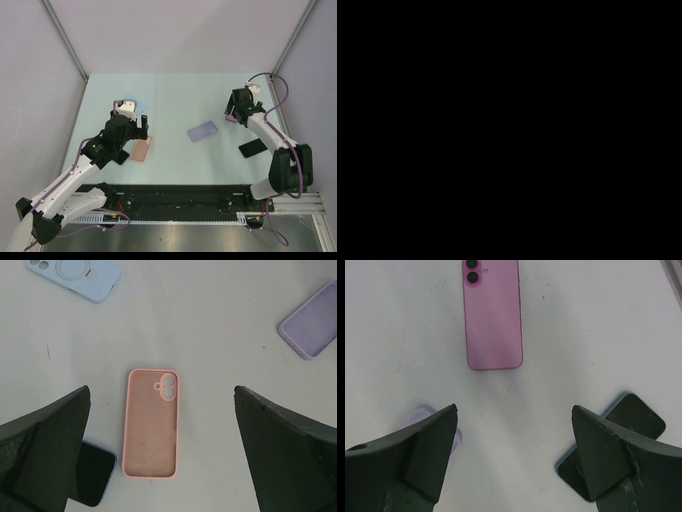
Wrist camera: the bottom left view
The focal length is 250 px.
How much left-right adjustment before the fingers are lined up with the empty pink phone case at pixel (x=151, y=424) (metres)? left: 0.017
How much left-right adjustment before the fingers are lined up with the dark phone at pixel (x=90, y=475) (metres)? left: 0.098
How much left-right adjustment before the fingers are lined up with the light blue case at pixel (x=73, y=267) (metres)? left: 0.149
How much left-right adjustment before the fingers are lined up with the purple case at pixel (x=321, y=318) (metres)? right: 0.263
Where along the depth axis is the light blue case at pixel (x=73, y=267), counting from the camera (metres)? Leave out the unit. 0.406
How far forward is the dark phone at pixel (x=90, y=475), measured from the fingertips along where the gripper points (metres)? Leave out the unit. 0.011
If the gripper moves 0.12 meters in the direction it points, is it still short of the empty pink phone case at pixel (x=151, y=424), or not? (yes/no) no
